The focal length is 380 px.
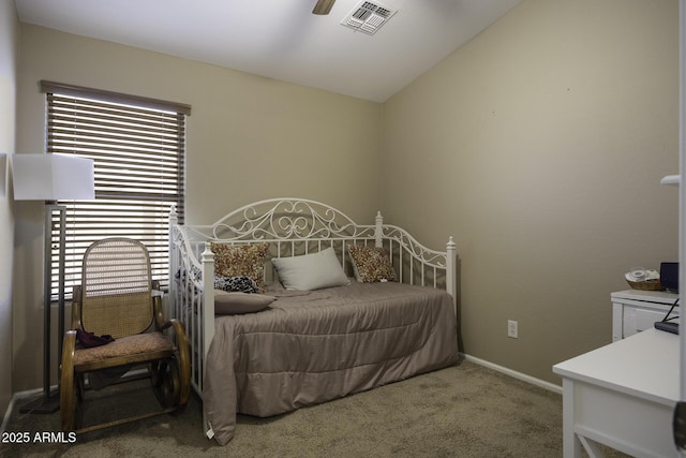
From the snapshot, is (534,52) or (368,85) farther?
(368,85)

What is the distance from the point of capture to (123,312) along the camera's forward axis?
7.73ft

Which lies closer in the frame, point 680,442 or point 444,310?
point 680,442

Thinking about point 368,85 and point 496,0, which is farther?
point 368,85

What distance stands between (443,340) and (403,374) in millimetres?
413

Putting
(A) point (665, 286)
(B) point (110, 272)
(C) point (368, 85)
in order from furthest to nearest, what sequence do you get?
(C) point (368, 85), (B) point (110, 272), (A) point (665, 286)

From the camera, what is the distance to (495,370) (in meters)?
2.79

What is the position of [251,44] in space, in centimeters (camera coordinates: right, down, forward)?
(-66, -134, 277)

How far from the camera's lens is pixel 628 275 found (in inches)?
76.5

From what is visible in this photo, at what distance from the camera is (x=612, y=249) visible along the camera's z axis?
2.19 meters

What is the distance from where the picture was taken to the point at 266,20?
2537 mm

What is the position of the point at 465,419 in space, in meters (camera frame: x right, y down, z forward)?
(0.66, 1.03, 2.07)

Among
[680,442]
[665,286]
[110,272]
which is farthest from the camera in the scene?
[110,272]

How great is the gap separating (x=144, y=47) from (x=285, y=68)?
3.36 feet

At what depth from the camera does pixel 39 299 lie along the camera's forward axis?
235 cm

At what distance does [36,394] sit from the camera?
2336 millimetres

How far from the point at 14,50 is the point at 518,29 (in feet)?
10.2

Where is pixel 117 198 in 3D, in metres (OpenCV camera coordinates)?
(-1.55, -0.21, 2.62)

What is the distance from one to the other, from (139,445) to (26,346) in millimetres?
1128

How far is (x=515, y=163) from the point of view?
8.79ft

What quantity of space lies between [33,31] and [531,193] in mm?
3317

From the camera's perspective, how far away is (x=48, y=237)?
87.2 inches

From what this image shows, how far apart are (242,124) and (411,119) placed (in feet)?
4.99
